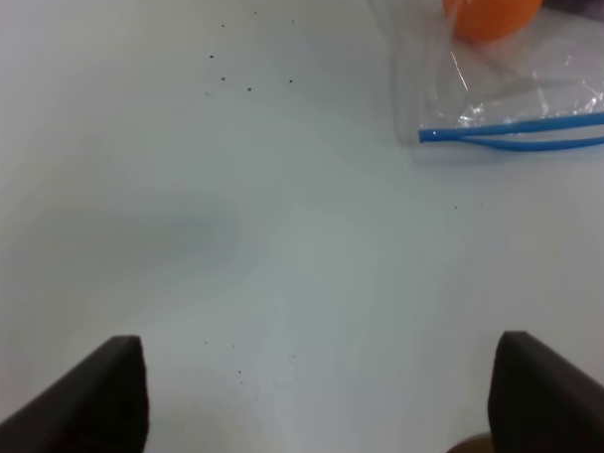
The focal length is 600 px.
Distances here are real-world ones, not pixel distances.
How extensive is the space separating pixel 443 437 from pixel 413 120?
251mm

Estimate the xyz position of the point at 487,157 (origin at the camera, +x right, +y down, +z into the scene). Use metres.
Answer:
(0.142, -0.053, 0.465)

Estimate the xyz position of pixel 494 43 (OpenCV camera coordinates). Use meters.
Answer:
(0.167, -0.160, 0.530)

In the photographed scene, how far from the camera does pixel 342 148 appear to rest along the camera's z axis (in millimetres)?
468

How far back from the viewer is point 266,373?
359 millimetres

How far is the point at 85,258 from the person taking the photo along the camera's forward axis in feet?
1.340

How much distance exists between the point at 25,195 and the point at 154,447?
0.695 ft

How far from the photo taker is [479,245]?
1.359 ft

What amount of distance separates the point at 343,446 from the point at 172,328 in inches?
4.96

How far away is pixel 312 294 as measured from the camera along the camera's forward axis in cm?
39.0

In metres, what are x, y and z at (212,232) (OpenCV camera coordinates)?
(-0.063, 0.005, 0.421)

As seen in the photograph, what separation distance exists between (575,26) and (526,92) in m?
0.101

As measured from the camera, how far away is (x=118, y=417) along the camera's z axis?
0.352 feet

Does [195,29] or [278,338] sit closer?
[278,338]

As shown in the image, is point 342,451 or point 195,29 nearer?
point 342,451

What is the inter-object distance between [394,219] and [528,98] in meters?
0.166

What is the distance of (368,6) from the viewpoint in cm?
55.5

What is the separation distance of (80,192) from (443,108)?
28.9cm

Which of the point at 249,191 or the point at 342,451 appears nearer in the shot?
the point at 342,451

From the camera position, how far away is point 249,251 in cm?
41.2

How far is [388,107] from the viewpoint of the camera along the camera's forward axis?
492mm
